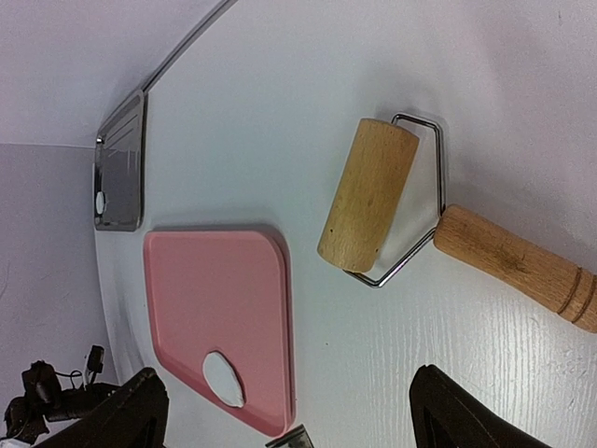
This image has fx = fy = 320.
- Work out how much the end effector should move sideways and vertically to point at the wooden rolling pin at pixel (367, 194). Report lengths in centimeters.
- 4.3 centimeters right and 2.1 centimeters up.
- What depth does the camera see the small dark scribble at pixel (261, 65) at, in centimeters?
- I don't see any small dark scribble in this image.
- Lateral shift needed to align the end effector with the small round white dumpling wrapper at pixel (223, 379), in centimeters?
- From here, 8.4 centimeters left.
